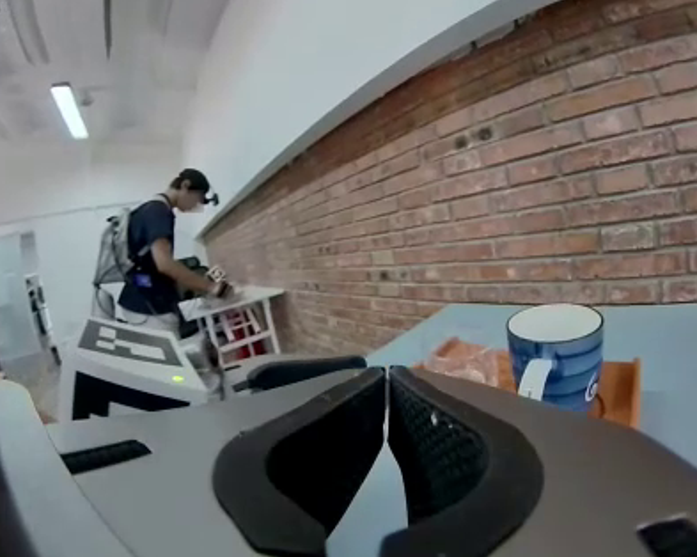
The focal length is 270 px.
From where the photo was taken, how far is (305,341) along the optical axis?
1.669 metres

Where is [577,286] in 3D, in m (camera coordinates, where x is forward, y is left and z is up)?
(0.467, -0.497, -0.033)

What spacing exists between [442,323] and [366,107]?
2.456 feet

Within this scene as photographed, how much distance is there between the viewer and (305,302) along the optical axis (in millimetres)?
1532

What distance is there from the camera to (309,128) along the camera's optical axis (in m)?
0.886

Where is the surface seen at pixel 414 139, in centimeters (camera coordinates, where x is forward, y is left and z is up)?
(70.2, -18.8, 40.9)

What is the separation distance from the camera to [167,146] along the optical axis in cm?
360.6

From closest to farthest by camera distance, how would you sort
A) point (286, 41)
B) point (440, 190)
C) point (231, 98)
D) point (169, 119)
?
point (440, 190) → point (286, 41) → point (231, 98) → point (169, 119)

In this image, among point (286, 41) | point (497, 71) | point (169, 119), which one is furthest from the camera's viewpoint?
point (169, 119)

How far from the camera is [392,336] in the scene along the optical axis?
1008 millimetres

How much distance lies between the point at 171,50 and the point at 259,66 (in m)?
1.860

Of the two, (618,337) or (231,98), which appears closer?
(618,337)

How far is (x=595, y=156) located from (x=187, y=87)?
3808 millimetres

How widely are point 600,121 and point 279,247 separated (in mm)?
1614

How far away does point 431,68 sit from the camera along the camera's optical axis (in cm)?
57.8

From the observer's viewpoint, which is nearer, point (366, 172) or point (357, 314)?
point (366, 172)

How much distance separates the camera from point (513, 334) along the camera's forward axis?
0.183 m

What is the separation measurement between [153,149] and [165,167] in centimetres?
35.9

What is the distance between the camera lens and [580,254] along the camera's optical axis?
0.446m

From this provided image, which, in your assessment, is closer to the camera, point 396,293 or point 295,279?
point 396,293

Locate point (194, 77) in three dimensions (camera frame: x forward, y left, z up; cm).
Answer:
(234.2, 182.5, 217.0)

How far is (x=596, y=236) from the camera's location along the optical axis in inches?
16.13

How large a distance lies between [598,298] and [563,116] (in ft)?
1.330
